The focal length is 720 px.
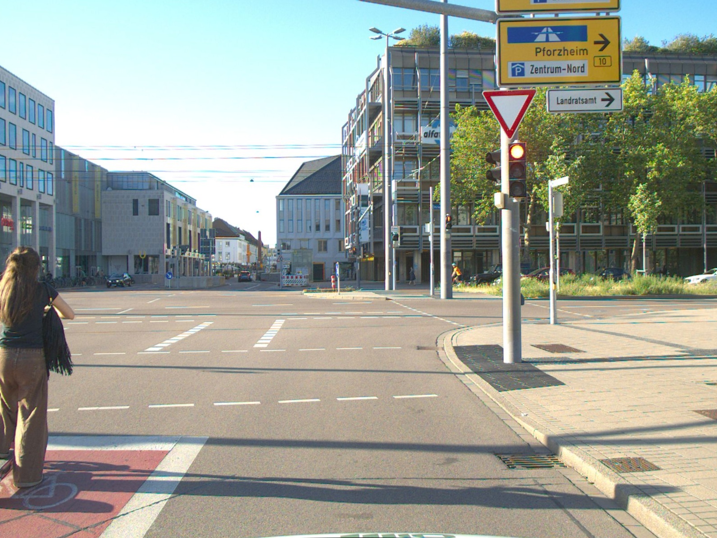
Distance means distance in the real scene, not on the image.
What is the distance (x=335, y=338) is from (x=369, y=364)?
12.3 ft

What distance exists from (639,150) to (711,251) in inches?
841

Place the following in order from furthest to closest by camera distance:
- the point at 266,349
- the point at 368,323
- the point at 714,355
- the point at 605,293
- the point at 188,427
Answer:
1. the point at 605,293
2. the point at 368,323
3. the point at 266,349
4. the point at 714,355
5. the point at 188,427

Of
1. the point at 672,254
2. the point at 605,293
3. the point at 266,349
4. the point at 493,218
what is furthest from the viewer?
the point at 672,254

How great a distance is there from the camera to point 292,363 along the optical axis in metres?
11.3

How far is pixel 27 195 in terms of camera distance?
7785 centimetres

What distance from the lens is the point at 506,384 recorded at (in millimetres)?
9167

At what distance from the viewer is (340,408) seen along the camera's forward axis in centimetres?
793

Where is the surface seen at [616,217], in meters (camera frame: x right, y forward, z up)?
(25.20, 70.56, 4.83)

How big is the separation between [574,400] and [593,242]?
63.7m

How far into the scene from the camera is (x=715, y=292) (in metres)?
30.4

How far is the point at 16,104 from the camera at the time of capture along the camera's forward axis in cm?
7536

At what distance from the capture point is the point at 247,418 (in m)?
7.37

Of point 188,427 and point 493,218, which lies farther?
point 493,218

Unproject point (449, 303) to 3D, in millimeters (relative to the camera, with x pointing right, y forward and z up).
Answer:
(3316, 26507, -1192)

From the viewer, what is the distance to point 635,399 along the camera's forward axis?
7.96 metres

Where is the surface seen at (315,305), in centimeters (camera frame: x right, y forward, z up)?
(-156, 2596, -123)

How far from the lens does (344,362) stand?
447 inches

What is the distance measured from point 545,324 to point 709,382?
9260 mm

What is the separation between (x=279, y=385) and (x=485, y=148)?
163 ft

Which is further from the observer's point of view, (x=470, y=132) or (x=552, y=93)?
(x=470, y=132)

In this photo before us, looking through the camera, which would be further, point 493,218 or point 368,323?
point 493,218

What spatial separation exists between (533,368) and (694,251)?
71.2 metres
